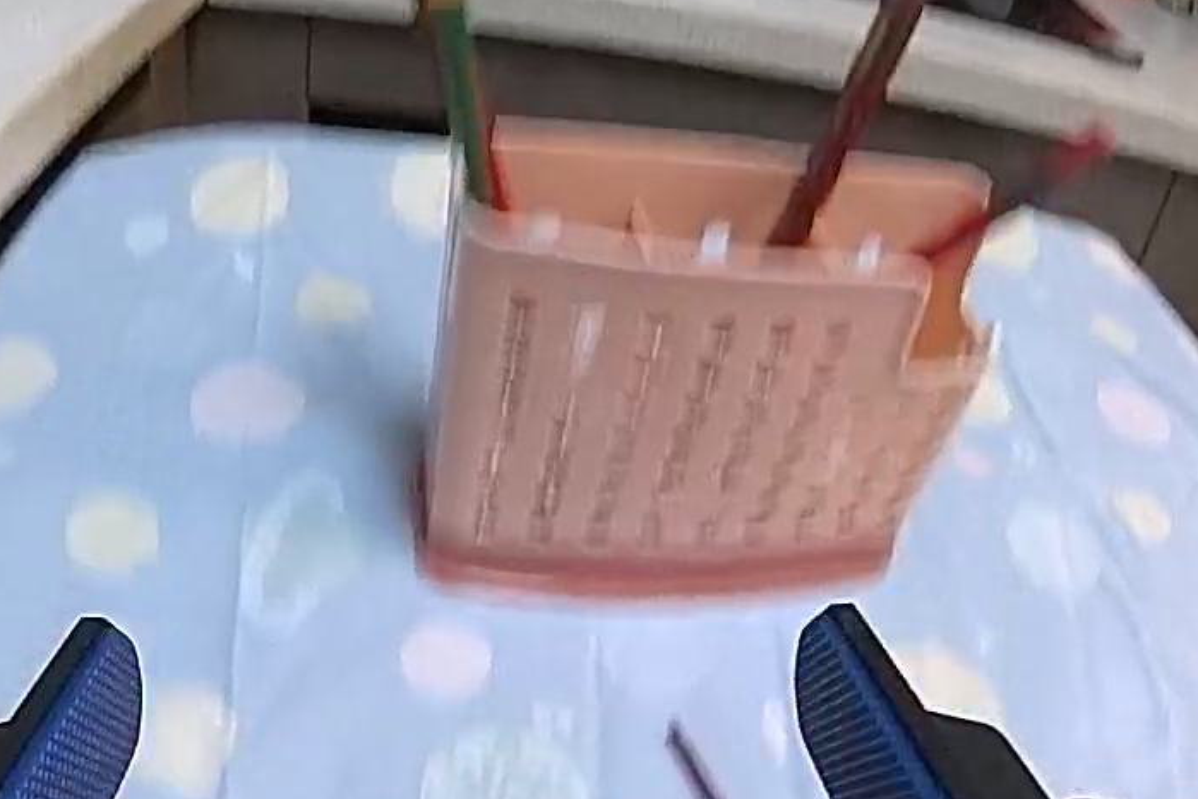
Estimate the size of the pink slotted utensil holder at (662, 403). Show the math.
True size ≈ 15.8 cm
Edges: (689, 595), (732, 141)
Size in pixels = √((732 - 689)² + (595 - 141)²) = 456 px
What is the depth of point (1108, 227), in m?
0.761
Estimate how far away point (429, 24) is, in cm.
24.7
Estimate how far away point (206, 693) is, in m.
0.312
